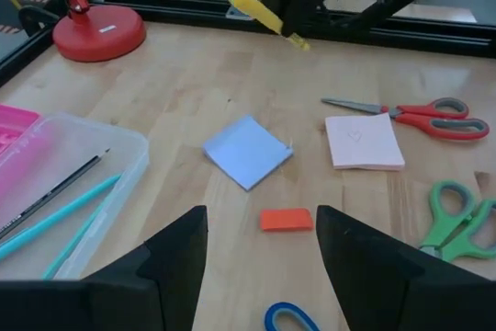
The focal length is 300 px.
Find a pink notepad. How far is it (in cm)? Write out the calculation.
Pixel: (361, 137)
Endpoints: (330, 145), (396, 141)
Apparent size = √((396 - 330)² + (145 - 141)²) = 66 px
Real size ≈ 7.4 cm
Depth = focal length · real size / apparent size = 300 · 7.4 / 66 = 33.6 cm
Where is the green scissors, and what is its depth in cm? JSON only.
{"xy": [459, 247], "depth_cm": 26.2}
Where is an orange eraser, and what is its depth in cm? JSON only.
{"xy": [280, 220], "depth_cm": 28.4}
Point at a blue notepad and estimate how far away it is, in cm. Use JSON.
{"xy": [245, 151], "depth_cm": 34.0}
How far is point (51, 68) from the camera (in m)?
0.461
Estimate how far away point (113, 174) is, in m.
0.323
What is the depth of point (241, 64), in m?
0.458
